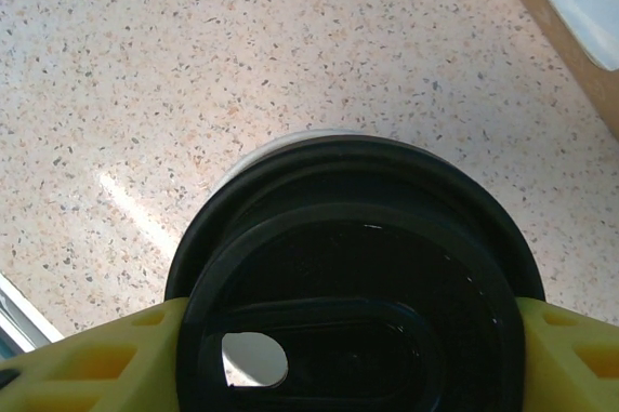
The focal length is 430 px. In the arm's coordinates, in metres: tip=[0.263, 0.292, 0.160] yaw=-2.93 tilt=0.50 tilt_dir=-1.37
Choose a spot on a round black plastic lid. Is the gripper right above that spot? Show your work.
Round black plastic lid: at (357, 258)
Where the gripper would land: (354, 322)
Error right in the image: about 0.001 m
Error up in the image: about 0.017 m
Image right, in the arm's axes = (cos(yaw), sin(yaw)) = (cos(-2.93), sin(-2.93)) = (-0.978, -0.210)
Image up, in the arm's axes = (-sin(yaw), cos(yaw)) = (0.210, -0.978)
Move = error right * image right + error up * image up = 0.001 * (-0.978, -0.210) + 0.017 * (0.210, -0.978) = (0.003, -0.017) m
New position = tip + move = (0.263, 0.292) + (0.003, -0.017) = (0.266, 0.275) m
Distance to move = sqrt(0.003^2 + (-0.017)^2) = 0.017 m
Lined up (within 0.02 m)? 0.017 < 0.02, so yes
